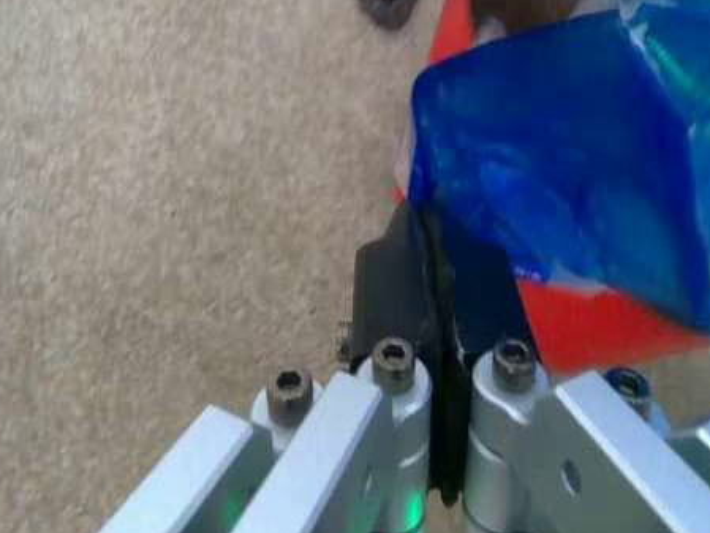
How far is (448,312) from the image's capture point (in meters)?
0.105

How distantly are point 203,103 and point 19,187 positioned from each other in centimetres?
11.0

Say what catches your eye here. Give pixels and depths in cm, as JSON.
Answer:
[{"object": "bag", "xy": [585, 146], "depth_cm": 11.6}]

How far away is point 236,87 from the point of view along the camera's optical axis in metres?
0.340

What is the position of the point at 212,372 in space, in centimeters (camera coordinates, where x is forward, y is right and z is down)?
(30.0, -8.1, 4.5)

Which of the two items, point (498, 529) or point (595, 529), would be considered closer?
point (595, 529)

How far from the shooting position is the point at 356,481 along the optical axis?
7.5 cm

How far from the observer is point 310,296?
0.322 meters

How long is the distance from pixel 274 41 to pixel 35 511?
0.248 metres

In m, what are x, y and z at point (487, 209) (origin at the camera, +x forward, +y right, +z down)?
(0.127, 0.033, -0.011)

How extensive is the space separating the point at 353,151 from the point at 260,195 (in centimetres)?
6.7

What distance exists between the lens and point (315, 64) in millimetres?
356

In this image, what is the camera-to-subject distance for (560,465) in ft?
0.251

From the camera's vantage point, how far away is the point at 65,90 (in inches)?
12.46

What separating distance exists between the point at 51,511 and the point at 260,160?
182mm

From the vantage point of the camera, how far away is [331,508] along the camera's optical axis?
6.7 centimetres

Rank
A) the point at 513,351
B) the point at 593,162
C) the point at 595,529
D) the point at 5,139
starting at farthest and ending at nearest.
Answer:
the point at 5,139 > the point at 593,162 > the point at 513,351 > the point at 595,529

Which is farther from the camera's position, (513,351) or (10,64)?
(10,64)
